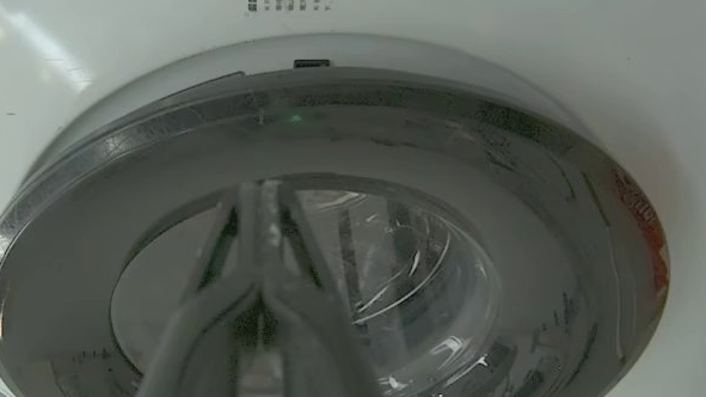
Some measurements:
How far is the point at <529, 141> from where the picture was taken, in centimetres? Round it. 35 cm
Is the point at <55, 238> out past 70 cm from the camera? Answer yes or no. No
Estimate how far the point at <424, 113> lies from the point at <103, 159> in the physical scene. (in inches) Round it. 7 in
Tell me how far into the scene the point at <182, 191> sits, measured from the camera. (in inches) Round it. 14 in
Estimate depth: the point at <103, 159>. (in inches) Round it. 12 in
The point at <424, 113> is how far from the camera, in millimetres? 324 mm
